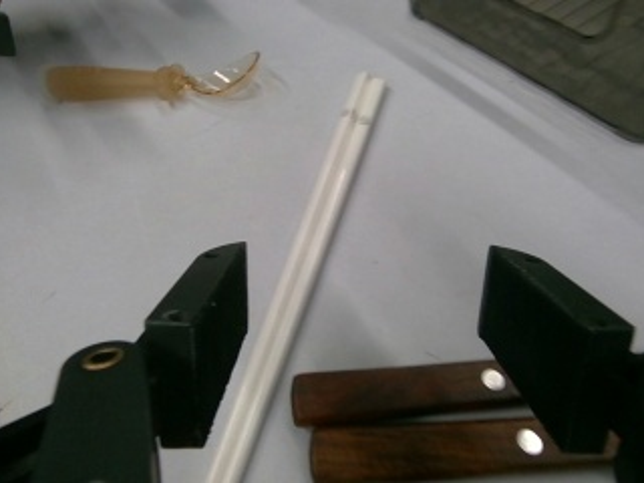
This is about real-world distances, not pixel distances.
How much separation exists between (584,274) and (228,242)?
0.441 ft

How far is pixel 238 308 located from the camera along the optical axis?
0.091m

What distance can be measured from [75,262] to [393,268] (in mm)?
135

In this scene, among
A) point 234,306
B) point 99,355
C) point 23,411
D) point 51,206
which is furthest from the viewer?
point 51,206

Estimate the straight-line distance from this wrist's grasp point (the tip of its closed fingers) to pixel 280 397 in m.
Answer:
0.059

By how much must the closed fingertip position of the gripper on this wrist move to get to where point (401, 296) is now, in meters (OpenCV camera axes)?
(0.020, 0.013, 0.045)

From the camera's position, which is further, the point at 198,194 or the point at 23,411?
the point at 198,194

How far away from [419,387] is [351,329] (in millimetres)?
33

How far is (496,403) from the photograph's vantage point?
12.7 centimetres

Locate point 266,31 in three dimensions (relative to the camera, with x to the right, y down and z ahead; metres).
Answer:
(-0.033, -0.127, 0.263)

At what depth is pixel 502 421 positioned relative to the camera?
122 millimetres

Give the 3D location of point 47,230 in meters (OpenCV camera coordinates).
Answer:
(-0.127, -0.005, 0.201)

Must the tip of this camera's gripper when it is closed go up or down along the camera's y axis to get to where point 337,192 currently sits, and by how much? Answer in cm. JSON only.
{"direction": "up", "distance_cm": 2.8}

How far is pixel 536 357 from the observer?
0.079 m

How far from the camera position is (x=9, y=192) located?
0.718ft

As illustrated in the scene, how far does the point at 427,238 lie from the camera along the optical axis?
0.169m

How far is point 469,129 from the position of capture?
197 mm

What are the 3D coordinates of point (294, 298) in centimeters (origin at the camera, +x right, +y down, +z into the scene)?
(-1.0, 2.1, 16.3)

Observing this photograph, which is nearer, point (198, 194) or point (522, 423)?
point (522, 423)

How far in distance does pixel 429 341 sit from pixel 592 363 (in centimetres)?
8.2

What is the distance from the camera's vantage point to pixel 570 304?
7.3 centimetres

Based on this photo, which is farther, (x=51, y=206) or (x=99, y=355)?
(x=51, y=206)

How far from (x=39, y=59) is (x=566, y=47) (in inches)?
12.08

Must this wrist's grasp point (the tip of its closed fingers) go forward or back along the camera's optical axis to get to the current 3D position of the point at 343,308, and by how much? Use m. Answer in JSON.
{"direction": "forward", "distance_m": 0.046}

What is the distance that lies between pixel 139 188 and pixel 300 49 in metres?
0.120

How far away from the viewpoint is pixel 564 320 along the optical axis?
7.2cm

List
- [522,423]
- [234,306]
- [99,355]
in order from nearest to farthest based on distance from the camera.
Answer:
[99,355] → [234,306] → [522,423]
